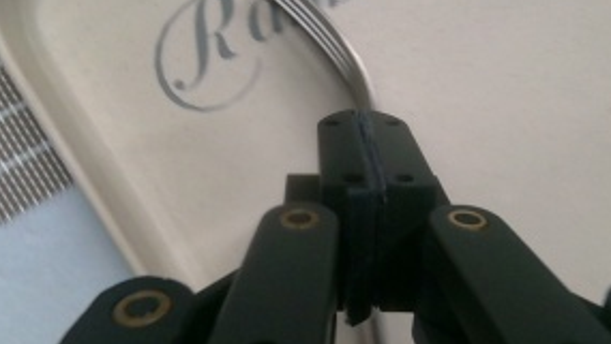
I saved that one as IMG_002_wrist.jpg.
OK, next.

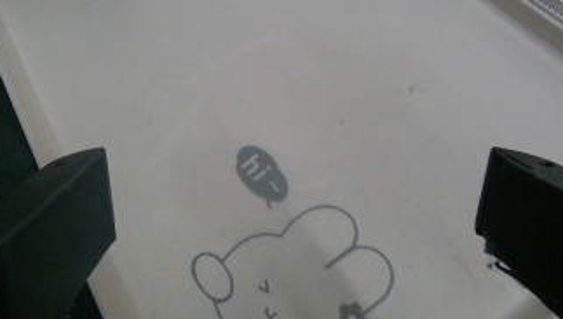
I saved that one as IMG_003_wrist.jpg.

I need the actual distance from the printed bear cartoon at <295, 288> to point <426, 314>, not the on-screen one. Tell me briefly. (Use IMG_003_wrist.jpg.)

Around 5.3 cm.

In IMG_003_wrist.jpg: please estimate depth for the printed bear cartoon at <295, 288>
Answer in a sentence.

The camera is 16.0 cm from the printed bear cartoon at <295, 288>.

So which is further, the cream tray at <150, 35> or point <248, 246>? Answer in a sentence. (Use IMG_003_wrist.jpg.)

I'd go with the cream tray at <150, 35>.

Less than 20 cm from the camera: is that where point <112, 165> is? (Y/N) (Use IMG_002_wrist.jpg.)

Y

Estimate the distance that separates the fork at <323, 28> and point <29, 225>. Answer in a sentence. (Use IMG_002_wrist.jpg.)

That's roughly 9.7 cm.

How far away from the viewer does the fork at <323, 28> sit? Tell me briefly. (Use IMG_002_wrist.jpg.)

14.0 cm or so.

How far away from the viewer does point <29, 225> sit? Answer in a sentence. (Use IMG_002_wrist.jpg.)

I'd estimate 12.3 cm.

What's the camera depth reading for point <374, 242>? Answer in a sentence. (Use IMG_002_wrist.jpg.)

It's roughly 8.6 cm from the lens.

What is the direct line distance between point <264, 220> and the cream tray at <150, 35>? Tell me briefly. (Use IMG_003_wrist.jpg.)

Around 12.8 cm, point to point.

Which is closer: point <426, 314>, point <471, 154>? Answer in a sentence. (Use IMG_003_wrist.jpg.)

The nearer one is point <426, 314>.

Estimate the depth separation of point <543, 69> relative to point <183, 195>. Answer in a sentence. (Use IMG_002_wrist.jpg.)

That's about 2.4 cm.

